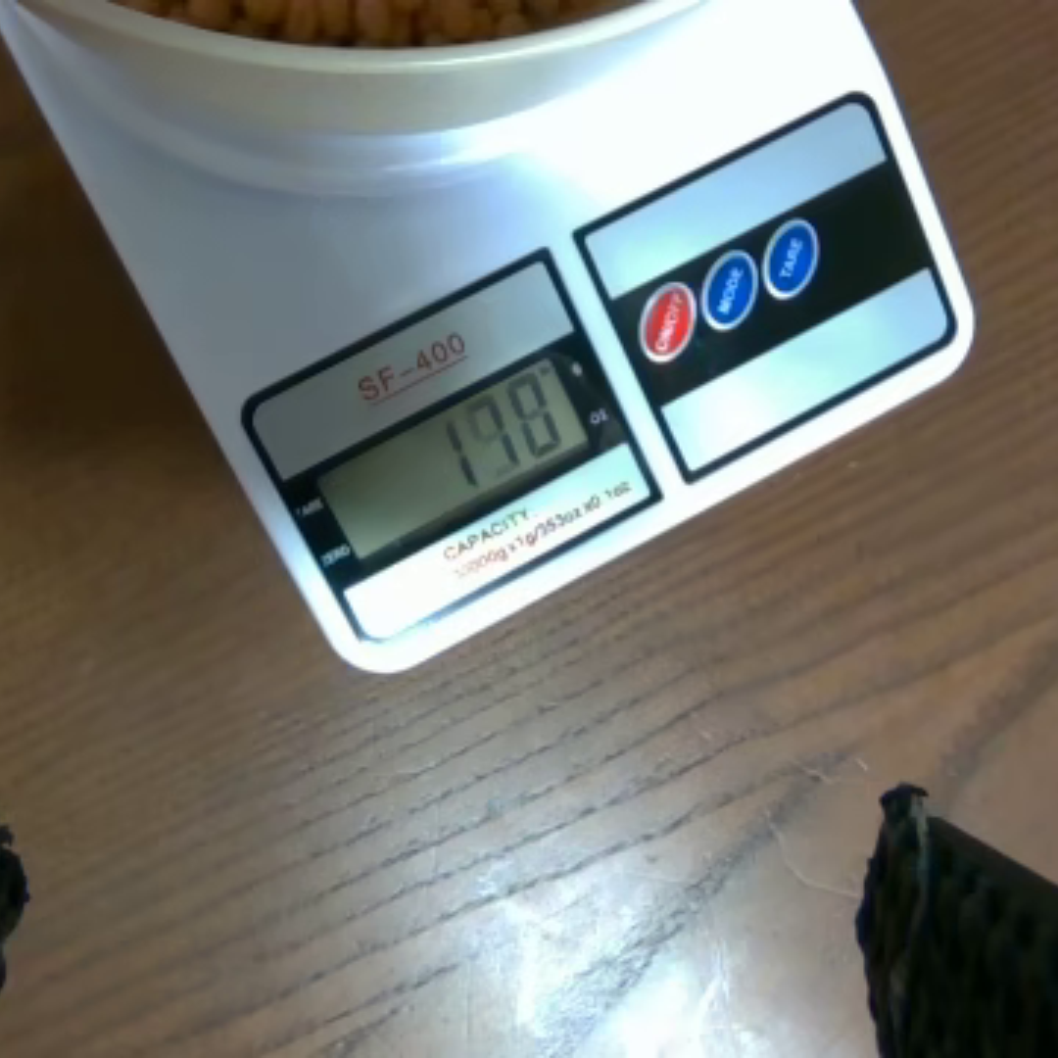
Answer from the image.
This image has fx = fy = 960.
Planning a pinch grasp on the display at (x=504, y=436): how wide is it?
Something like 0.019 meters.

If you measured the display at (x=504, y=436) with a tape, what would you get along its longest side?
0.052 meters, roughly.

